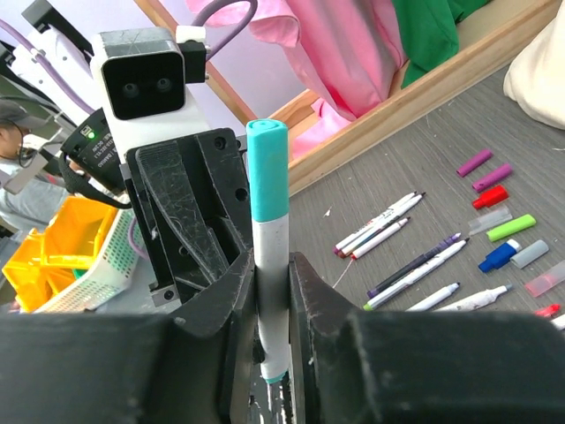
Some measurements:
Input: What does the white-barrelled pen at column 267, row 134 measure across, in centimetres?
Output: 1.2 centimeters
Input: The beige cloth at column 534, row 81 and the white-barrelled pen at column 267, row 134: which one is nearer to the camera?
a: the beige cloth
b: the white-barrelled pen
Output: b
